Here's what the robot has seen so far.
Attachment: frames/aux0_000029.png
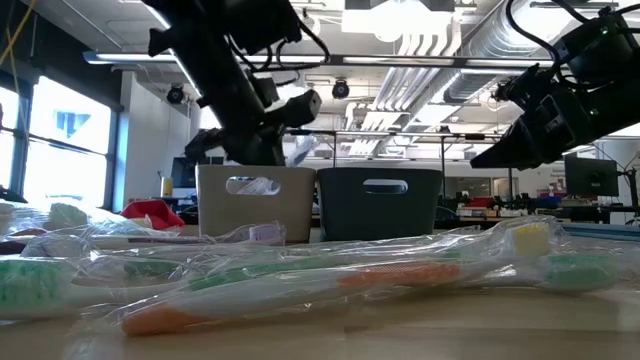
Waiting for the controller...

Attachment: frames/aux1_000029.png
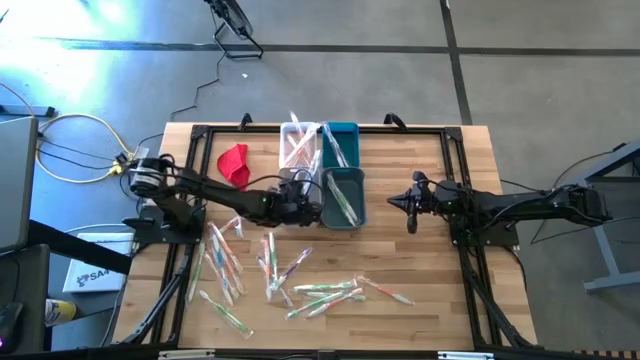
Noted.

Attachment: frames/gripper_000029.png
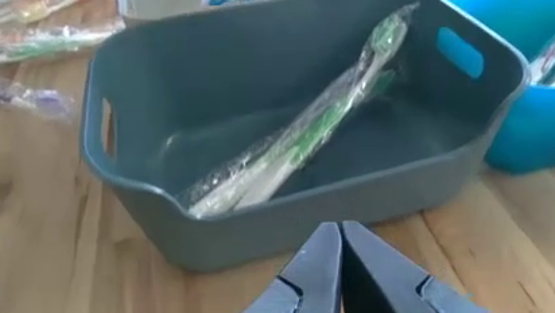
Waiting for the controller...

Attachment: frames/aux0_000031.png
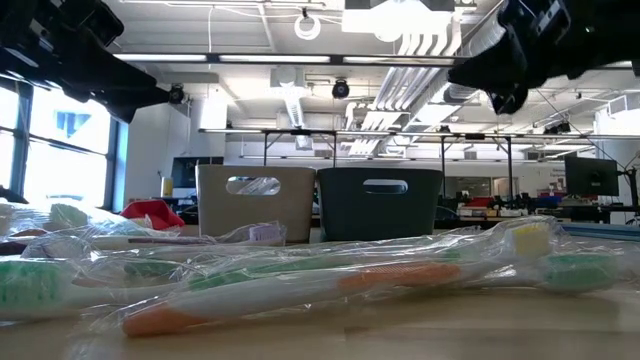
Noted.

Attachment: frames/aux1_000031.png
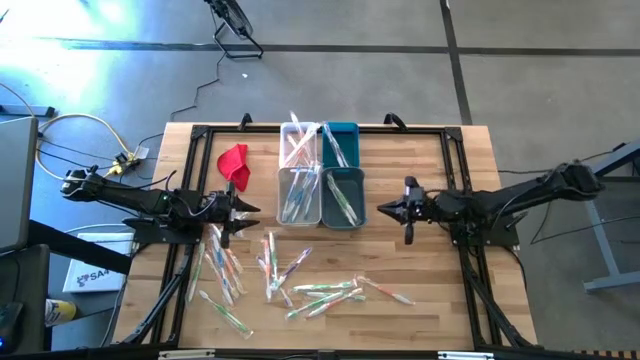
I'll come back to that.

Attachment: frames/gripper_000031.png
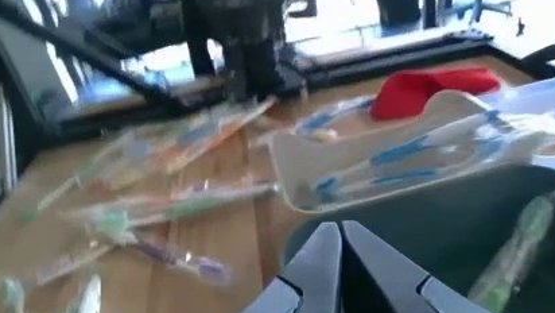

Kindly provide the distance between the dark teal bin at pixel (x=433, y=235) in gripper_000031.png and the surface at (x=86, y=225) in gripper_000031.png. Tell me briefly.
~0.358 m
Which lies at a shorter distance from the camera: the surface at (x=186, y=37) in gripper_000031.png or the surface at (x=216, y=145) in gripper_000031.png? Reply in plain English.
The surface at (x=186, y=37) in gripper_000031.png, by the look of it.
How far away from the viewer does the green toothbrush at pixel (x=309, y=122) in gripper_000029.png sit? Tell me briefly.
About 0.261 m.
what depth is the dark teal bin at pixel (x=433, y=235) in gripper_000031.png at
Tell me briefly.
Roughly 0.312 m from the viewpoint.
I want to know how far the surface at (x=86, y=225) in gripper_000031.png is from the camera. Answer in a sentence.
The camera is 0.478 m from the surface at (x=86, y=225) in gripper_000031.png.
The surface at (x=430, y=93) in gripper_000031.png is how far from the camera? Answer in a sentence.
That's 0.562 m.
